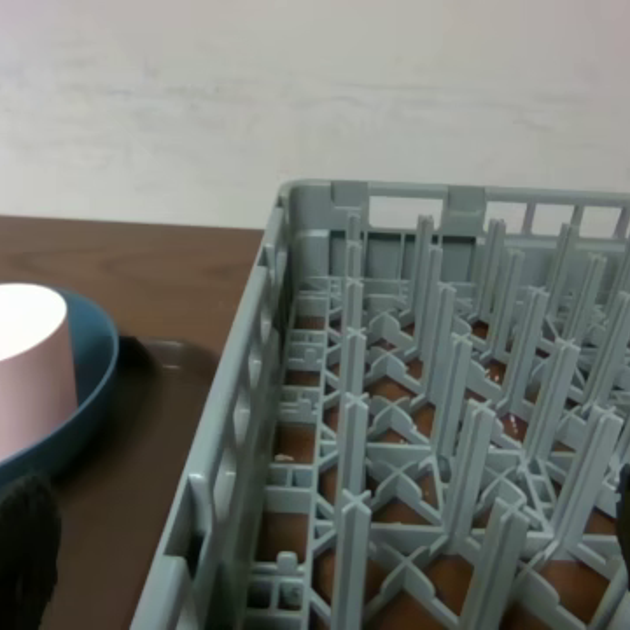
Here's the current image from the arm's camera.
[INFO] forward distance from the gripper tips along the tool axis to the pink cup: 15.4 cm
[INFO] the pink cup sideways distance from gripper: 15.2 cm left
